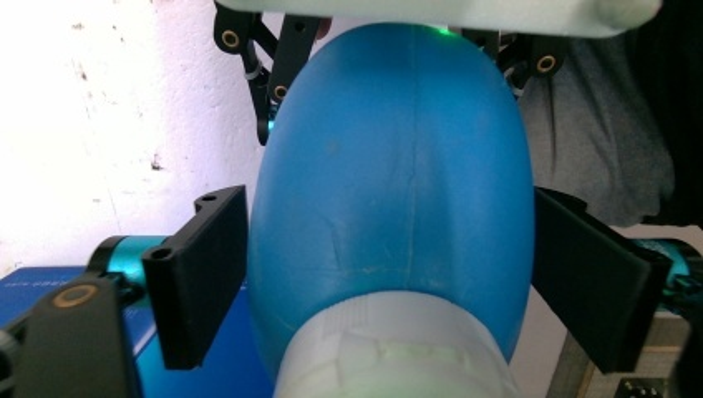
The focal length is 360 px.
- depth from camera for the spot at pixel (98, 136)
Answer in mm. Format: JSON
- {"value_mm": 264}
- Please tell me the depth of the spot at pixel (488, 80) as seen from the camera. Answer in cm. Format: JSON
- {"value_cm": 6.9}
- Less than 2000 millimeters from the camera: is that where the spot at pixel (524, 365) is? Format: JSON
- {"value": true}
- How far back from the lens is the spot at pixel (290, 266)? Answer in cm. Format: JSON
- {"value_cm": 7.3}
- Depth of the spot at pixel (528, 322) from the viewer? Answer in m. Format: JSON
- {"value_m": 1.178}
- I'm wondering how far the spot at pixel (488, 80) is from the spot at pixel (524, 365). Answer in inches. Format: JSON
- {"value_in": 56.8}
